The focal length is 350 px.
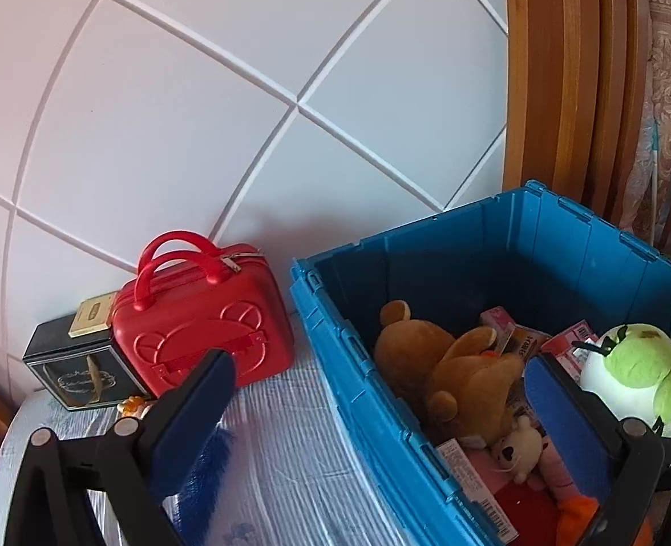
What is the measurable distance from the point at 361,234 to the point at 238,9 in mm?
510

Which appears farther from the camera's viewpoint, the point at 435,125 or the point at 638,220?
the point at 638,220

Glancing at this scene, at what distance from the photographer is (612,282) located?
0.379 meters

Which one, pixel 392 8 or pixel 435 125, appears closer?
pixel 392 8

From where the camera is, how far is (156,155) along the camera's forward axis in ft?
1.719

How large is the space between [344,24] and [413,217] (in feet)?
1.443

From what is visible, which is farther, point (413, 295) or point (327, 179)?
point (327, 179)

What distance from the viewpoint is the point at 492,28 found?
557 millimetres

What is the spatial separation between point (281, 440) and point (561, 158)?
815mm

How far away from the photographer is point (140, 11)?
14.85 inches

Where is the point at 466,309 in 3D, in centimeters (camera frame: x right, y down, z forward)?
(22.4, 6.5, 57.2)

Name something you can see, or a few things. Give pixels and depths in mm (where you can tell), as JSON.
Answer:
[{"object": "black box", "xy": [76, 374]}, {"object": "red case", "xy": [202, 322], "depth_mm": 516}, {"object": "blue crate", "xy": [595, 237], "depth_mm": 390}, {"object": "striped bed", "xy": [293, 511], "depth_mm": 437}, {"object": "white panelled wall", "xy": [265, 37], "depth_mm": 473}, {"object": "bear", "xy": [453, 374], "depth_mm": 297}]

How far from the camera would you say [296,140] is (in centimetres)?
59.3

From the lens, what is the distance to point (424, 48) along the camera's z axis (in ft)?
1.818

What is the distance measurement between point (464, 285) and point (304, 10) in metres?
0.535

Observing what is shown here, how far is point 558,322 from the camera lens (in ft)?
1.634

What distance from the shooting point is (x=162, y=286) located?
0.523m

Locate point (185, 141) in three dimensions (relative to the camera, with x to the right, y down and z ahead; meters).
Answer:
(-0.262, -0.216, 0.529)
